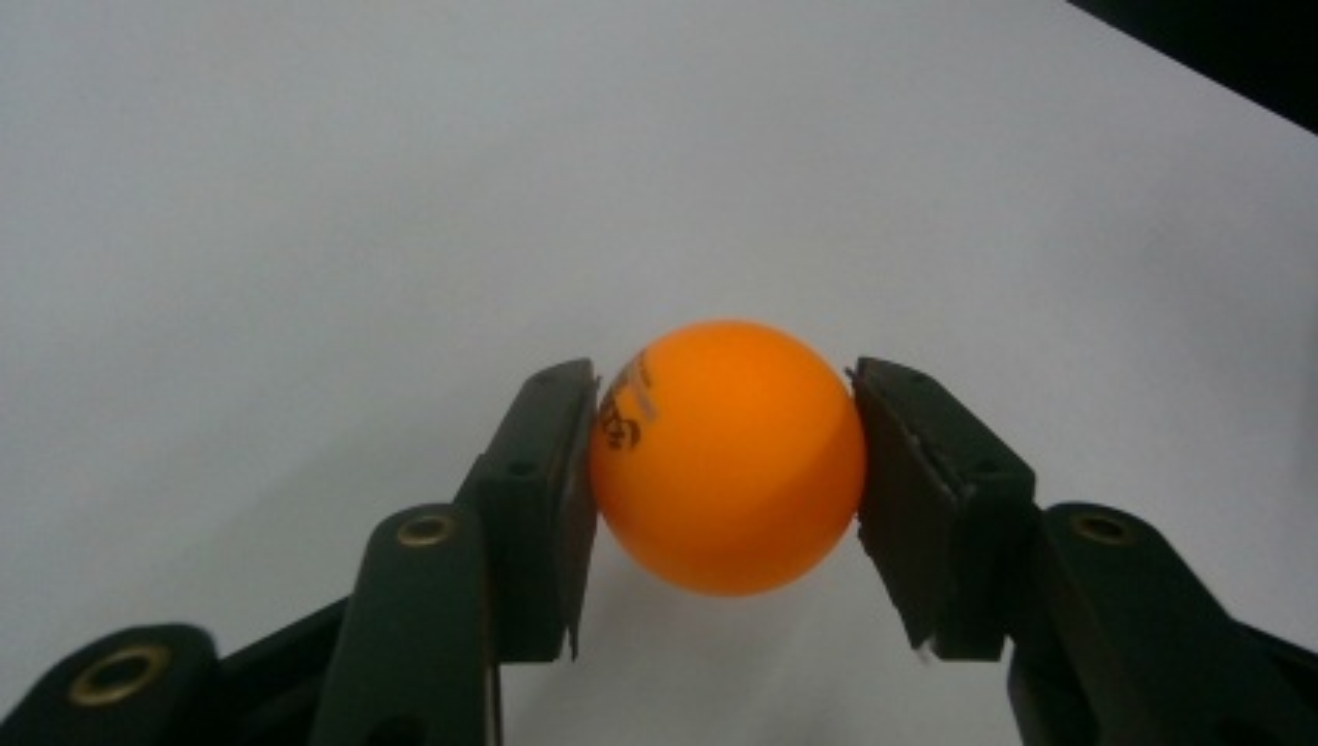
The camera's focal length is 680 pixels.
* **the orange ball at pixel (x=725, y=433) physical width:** 33 mm.
